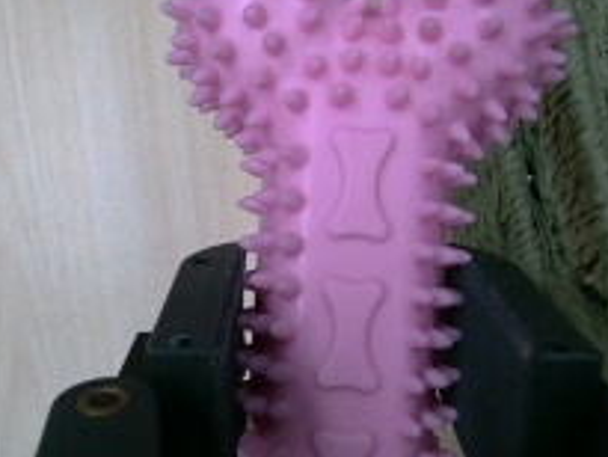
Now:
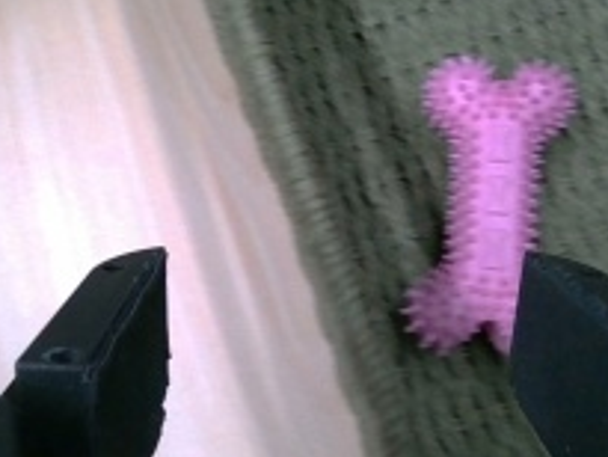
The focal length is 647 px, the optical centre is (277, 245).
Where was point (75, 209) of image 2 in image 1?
[202, 138]
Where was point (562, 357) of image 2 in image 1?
on the gripper
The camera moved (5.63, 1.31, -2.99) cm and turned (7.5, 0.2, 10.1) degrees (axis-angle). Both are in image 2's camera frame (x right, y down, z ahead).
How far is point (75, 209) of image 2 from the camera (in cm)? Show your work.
In image 1: (202, 138)
Lens distortion: small
Without the rotation = (202, 138) rotated by (-7.5, -0.2, -10.1) degrees = (191, 238)
Shift in x = 191 - 75 = 116 px
Pixels from centre = 191 - 277 = -86 px
Depth = (focal length * move right - pixels from centre * move ahead) / shift = (647 * 5.63 - (-86) * (-2.99)) / 116 = (3642.61 - 257.14) / 116 = 3385.47 / 116 = 29.2 cm
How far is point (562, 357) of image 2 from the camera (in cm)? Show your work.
In image 1: it moves with the camera, so can't triangulate
Depth ≈ 8.7 cm
